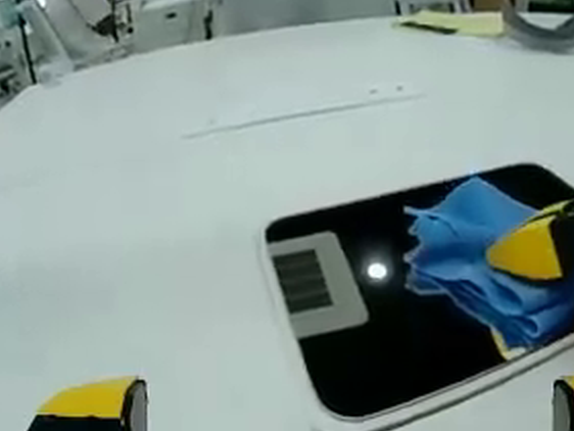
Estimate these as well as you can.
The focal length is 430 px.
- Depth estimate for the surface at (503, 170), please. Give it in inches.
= 12.6
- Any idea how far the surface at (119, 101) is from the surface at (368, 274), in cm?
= 56.8
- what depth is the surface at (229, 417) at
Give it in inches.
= 7.3
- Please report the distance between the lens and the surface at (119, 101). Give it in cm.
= 65.8
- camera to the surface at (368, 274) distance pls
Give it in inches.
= 9.7
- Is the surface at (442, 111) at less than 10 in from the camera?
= No
